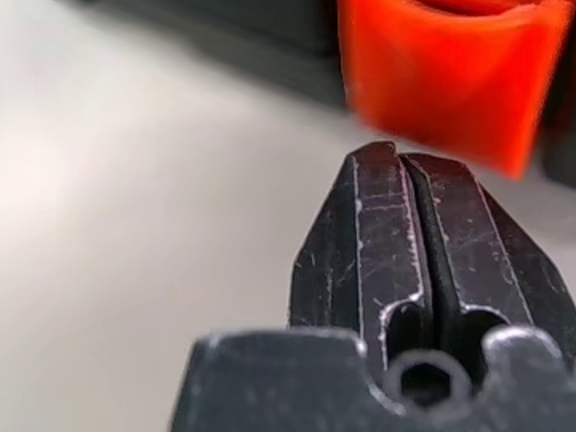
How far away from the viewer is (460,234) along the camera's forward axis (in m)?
0.070

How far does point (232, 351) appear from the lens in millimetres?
53

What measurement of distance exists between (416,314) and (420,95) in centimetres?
3.5

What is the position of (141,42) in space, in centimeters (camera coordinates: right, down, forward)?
(-3.4, -4.1, 15.0)

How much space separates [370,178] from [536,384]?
1.57 inches

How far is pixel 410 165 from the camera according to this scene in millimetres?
89

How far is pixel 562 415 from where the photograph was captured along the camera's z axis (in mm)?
45

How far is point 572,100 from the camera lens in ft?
0.259

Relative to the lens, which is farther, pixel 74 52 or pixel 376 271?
pixel 74 52

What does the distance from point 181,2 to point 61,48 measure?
0.197 ft

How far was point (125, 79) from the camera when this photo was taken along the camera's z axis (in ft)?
0.483

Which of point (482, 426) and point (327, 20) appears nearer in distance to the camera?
point (482, 426)

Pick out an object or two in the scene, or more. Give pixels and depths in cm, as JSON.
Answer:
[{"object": "orange latch", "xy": [458, 66], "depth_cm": 7.6}]

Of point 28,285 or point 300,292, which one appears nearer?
point 300,292

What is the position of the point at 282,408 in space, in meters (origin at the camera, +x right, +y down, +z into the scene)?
(0.000, 0.014, 0.048)

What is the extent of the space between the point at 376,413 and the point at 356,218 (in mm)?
30

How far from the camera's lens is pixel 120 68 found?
149 mm

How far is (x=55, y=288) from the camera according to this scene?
13.2cm
